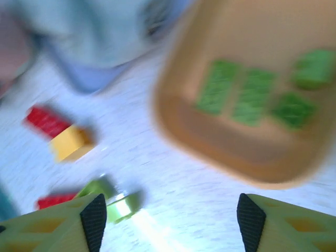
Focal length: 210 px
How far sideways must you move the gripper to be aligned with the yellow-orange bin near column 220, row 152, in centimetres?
5.8 centimetres right to line up with the yellow-orange bin near column 220, row 152.
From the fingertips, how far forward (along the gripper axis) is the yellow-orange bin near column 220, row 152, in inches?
About 5.3 inches along the axis.
